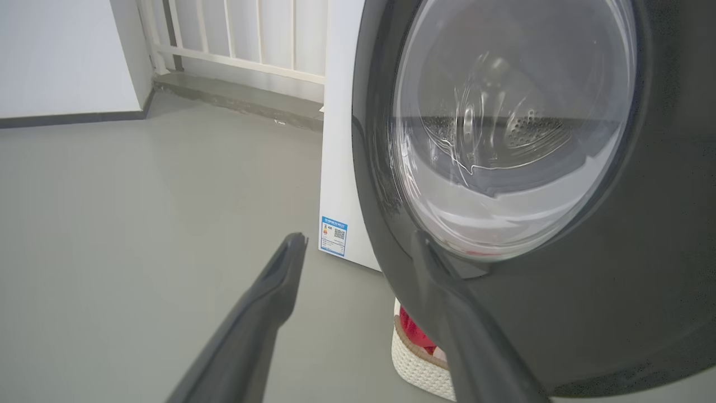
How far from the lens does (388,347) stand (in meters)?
0.565

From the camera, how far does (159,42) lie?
4.283 ft
